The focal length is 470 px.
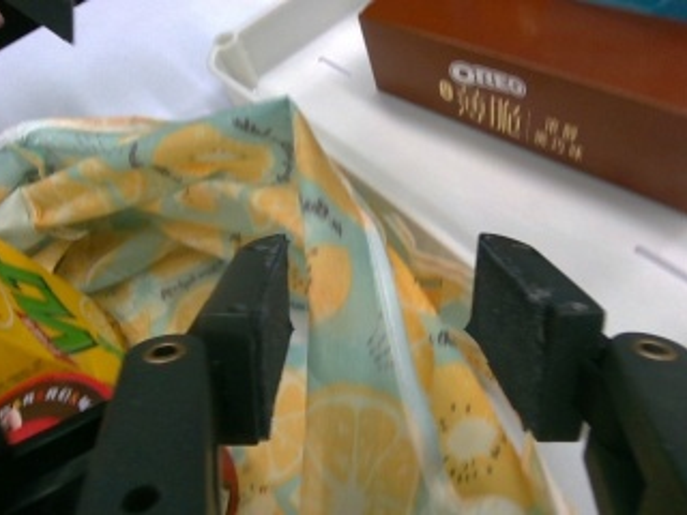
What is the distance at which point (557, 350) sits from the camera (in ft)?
0.248

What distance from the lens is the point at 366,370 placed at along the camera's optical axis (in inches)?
4.44

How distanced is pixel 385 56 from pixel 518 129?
0.084 meters

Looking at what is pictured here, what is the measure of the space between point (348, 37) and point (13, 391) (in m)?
0.289

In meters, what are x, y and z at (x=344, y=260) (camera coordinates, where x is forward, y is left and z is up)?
(0.120, 0.000, -0.001)

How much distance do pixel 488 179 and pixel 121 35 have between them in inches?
14.00

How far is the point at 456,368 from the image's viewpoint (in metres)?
0.152

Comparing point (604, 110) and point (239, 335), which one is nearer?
point (239, 335)

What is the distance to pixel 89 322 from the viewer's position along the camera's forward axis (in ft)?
0.682

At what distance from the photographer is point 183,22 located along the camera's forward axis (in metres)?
0.399

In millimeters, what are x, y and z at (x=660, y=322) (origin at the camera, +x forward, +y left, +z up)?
(182, -127, -26)

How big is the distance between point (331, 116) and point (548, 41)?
0.132m

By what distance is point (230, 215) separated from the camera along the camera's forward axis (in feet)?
0.644

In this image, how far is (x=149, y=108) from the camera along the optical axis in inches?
13.57

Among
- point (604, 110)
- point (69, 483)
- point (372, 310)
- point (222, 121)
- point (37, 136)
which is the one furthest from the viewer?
point (37, 136)

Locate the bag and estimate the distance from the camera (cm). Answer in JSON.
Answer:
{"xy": [374, 322], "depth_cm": 11.8}

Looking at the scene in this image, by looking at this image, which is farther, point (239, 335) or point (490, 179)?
point (490, 179)

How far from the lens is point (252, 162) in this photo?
0.174m
